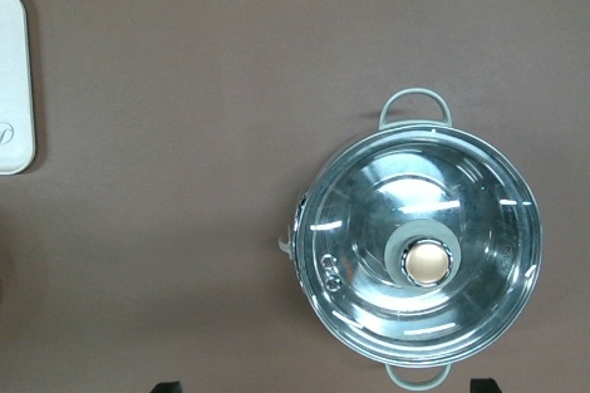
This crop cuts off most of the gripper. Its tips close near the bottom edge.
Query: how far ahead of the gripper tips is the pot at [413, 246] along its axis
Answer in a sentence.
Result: Ignoring sideways offset, the pot at [413, 246] is ahead of the fingertips along the gripper's pointing direction by 10.6 inches.
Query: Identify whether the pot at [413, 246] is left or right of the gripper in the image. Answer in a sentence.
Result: With the gripper as reference, the pot at [413, 246] sits to the right.
